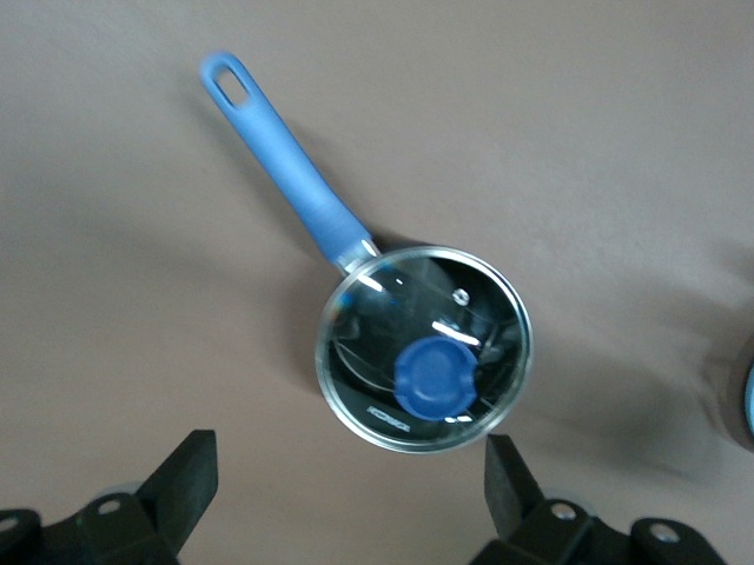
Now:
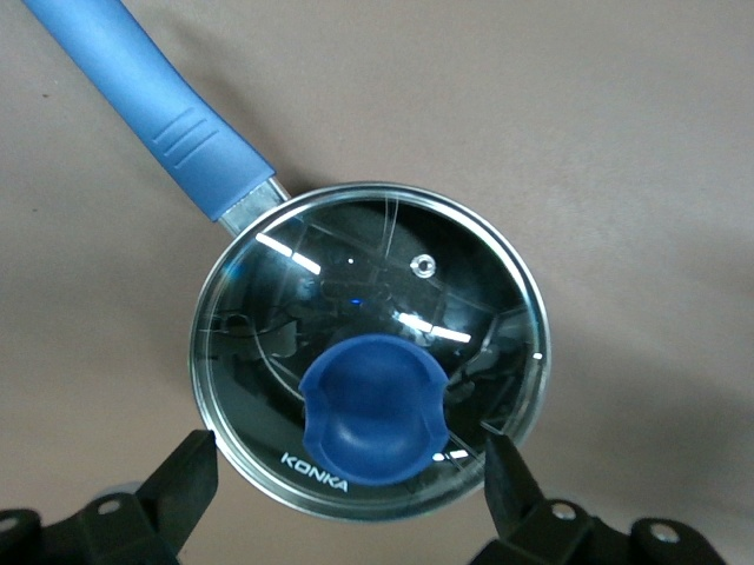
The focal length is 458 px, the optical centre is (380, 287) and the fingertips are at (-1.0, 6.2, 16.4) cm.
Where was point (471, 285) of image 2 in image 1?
[486, 307]
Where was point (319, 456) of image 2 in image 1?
[403, 402]
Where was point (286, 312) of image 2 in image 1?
[376, 323]
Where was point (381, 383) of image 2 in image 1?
[439, 363]
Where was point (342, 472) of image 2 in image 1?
[415, 413]
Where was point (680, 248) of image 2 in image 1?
[621, 284]
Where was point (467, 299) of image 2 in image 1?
[483, 316]
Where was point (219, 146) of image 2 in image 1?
[342, 221]
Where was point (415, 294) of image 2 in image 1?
[455, 313]
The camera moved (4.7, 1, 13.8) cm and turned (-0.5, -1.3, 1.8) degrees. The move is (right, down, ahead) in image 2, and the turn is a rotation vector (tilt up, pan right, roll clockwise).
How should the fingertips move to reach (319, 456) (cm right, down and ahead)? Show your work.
Match in image 1: (403, 402)
Lens distortion: small
Corrected for the turn = (403, 402) rotated by (0.5, 1.3, -1.8) degrees = (417, 397)
Shift in x = 417 − 319 = 98 px
Pixels from centre = 417 − 380 = 37 px
Depth = (focal length × move right − pixels from centre × move ahead) ÷ shift = (458 × 4.7 − 37 × 13.8) ÷ 98 = (2152.6 − 510.6) ÷ 98 = 1642 ÷ 98 = 16.8 cm
Right of the camera = (x − centre x) × depth ÷ focal length = (319 − 380) × 16.8 ÷ 458 = -2.2 cm
Down from the camera = (y − centre y) × depth ÷ focal length = (456 − 287) × 16.8 ÷ 458 = 6.2 cm
From the fingertips = (right, down, depth) − fingertips = (-2.2, 6.2, 16.8) − (-1.0, 6.2, 16.4) = (-1.2, 0.0, 0.4) cm
Between the fingers? yes
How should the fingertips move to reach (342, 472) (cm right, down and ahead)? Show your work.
Match in image 1: (415, 413)
Lens distortion: small
Corrected for the turn = (415, 413) rotated by (0.5, 1.3, -1.8) degrees = (429, 408)
Shift in x = 429 − 342 = 87 px
Pixels from centre = 429 − 380 = 49 px
Depth = (focal length × move right − pixels from centre × move ahead) ÷ shift = (458 × 4.7 − 49 × 13.8) ÷ 87 = (2152.6 − 676.2) ÷ 87 = 1476.4 ÷ 87 = 17.0 cm
Right of the camera = (x − centre x) × depth ÷ focal length = (342 − 380) × 17.0 ÷ 458 = -1.4 cm
Down from the camera = (y − centre y) × depth ÷ focal length = (472 − 287) × 17.0 ÷ 458 = 6.9 cm
From the fingertips = (right, down, depth) − fingertips = (-1.4, 6.9, 17.0) − (-1.0, 6.2, 16.4) = (-0.4, 0.7, 0.6) cm
Between the fingers? yes
